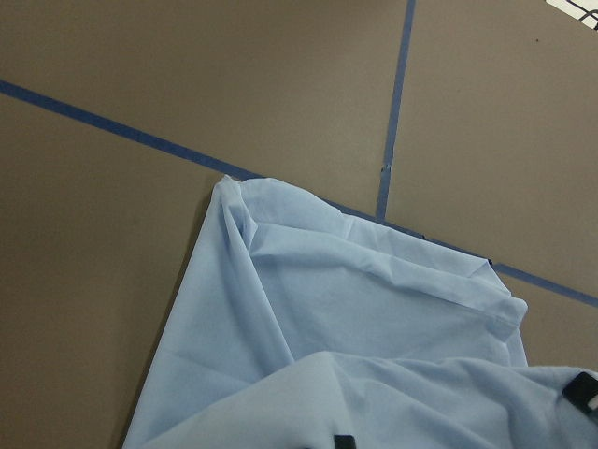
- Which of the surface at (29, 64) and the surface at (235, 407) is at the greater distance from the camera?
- The surface at (29, 64)
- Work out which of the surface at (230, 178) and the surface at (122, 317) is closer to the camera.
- The surface at (122, 317)
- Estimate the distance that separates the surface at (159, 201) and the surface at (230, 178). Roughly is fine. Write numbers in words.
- Fifty-nine millimetres
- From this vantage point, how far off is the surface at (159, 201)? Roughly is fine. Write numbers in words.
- Three hundred thirty-seven millimetres
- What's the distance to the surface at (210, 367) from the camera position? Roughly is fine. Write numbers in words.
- Three hundred fifteen millimetres
